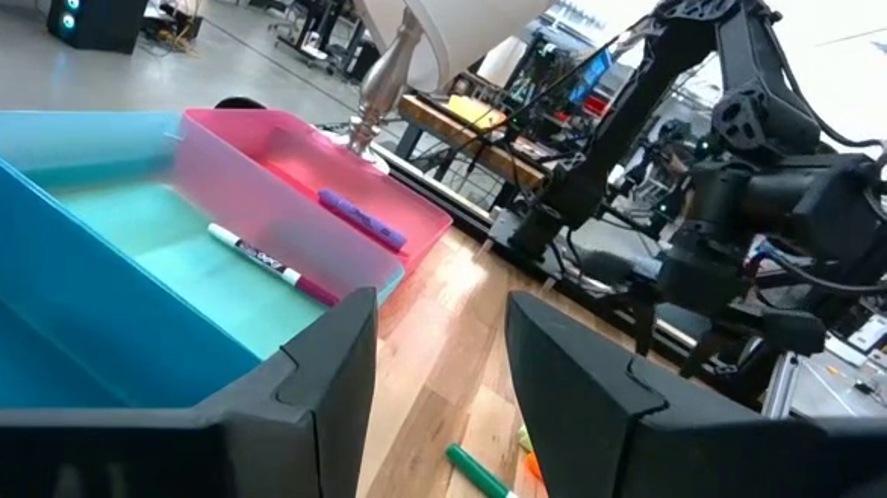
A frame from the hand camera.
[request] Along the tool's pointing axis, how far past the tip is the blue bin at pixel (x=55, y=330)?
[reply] About 12.9 centimeters, forward only.
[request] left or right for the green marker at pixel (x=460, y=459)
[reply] Right, as far as I can tell.
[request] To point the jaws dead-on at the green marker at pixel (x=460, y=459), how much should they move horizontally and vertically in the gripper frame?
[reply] Move the gripper 2.6 centimeters right and 20.0 centimeters down.
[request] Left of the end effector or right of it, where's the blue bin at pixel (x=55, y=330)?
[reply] Easy: left.
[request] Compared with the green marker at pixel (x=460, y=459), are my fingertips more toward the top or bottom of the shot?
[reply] The fingertips are closer to the top edge than the green marker at pixel (x=460, y=459).
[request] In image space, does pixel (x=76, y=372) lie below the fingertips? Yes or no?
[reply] Yes.
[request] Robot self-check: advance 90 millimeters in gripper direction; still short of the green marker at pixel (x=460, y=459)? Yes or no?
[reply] Yes
